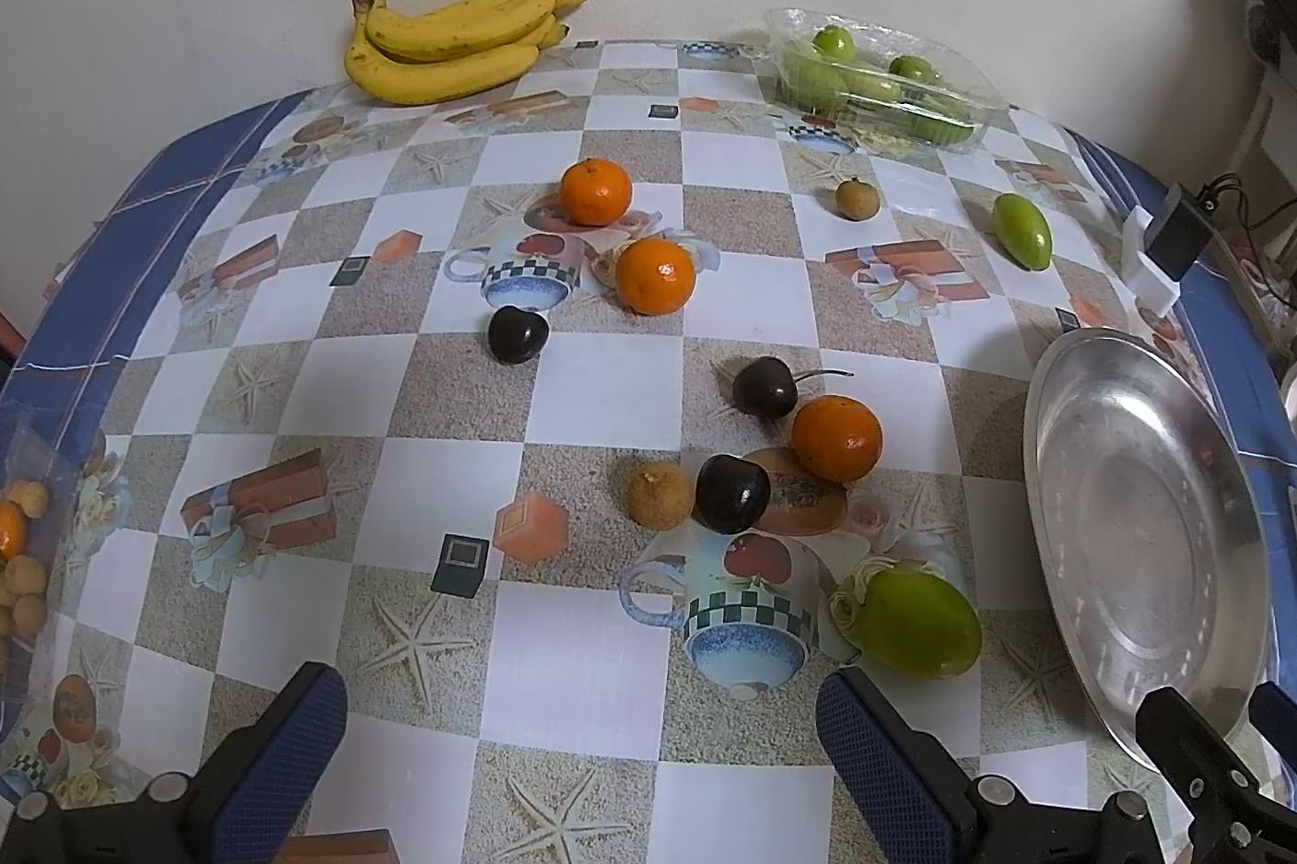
In this shot, the vertical image direction of the small brown fruit at (x=660, y=495) with respect to the large green fruit at (x=830, y=45) is down.
Compared with the large green fruit at (x=830, y=45), the small brown fruit at (x=660, y=495) is, in distance from the camera, closer.
